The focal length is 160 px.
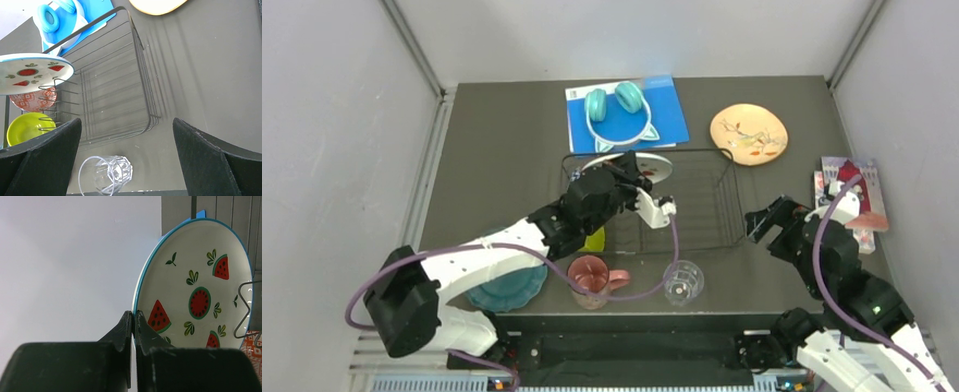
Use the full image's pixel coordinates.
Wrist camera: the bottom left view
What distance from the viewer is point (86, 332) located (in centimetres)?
59.7

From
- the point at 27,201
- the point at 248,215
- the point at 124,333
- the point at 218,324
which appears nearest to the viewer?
the point at 124,333

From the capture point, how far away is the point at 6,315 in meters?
0.510

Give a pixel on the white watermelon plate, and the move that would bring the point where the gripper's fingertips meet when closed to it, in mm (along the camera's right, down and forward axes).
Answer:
(200,290), offset (83, -24, 48)

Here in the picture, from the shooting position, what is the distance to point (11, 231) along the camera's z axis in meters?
0.474

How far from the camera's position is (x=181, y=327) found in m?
0.192

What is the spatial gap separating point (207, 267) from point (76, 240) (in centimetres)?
45.7

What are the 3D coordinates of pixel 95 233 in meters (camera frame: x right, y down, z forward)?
(-0.129, -0.206, 0.540)

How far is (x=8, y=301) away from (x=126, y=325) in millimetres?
559

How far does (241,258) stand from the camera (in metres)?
0.214

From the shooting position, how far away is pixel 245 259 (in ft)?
0.707

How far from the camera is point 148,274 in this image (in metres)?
0.151

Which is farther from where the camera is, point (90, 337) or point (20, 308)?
point (90, 337)

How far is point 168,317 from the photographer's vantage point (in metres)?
0.178

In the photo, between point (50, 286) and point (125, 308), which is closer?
point (50, 286)

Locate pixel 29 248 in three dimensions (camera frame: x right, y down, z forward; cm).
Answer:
(-32.5, -14.4, 49.5)

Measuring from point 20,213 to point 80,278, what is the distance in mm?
255

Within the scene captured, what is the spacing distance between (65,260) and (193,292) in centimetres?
46.4
